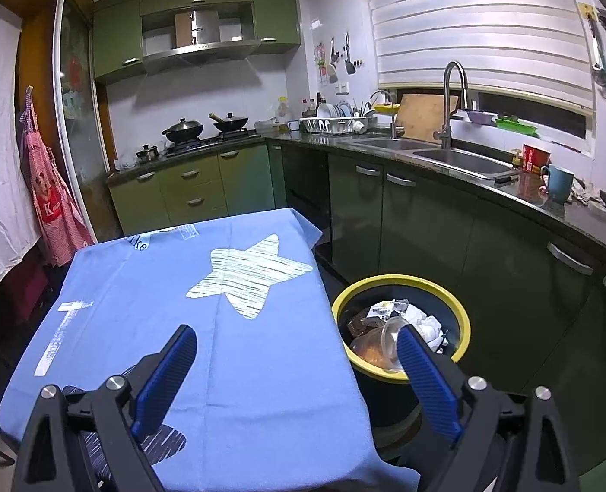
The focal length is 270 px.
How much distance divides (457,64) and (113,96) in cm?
253.2

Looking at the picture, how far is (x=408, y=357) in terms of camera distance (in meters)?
0.099

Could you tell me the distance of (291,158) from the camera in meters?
1.670

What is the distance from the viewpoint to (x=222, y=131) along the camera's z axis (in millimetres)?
2070

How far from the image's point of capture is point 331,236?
59.70 inches

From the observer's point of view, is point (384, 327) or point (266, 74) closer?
point (384, 327)

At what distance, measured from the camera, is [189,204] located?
1904mm

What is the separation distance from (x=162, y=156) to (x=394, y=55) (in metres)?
1.838

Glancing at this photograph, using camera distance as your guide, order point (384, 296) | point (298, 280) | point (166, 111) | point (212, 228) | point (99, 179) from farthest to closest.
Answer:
point (166, 111) → point (99, 179) → point (212, 228) → point (384, 296) → point (298, 280)

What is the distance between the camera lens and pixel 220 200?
2009 millimetres

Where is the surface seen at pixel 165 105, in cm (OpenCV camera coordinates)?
(-121.9, -128.0, 190.6)

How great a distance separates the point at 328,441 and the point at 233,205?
2.028 m

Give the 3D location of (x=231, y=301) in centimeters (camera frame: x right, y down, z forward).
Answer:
(-11.1, 8.6, 39.4)

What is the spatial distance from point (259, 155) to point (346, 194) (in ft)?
3.431

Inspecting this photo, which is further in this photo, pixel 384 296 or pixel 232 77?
pixel 232 77

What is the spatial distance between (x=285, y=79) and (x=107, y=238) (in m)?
2.171

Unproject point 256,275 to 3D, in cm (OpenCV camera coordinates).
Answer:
(-8.0, 5.0, 45.2)

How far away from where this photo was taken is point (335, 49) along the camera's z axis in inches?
65.25

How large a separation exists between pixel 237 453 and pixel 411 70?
5.955ft

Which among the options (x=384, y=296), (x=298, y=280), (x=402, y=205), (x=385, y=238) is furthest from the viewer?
(x=385, y=238)

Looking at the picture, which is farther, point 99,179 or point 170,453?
point 99,179

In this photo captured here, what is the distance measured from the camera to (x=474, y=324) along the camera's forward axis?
0.715 metres

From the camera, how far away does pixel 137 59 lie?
4.423 feet
